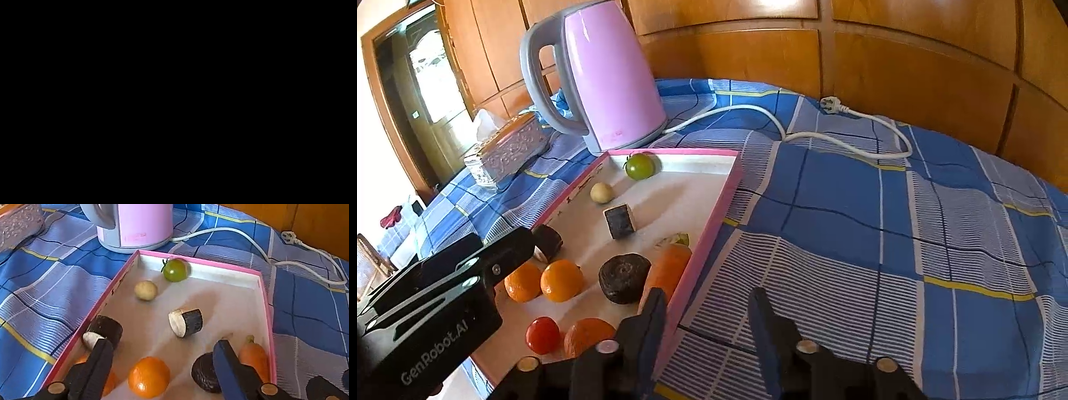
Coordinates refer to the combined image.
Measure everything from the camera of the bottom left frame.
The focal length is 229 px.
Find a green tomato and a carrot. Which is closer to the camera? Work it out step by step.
Green tomato: pixel (175, 270), depth ≈ 31.0 cm
Carrot: pixel (255, 357), depth ≈ 19.1 cm
Depths: 19.1 < 31.0
Answer: carrot
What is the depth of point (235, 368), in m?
0.091
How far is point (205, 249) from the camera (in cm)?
39.0
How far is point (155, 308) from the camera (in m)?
0.280
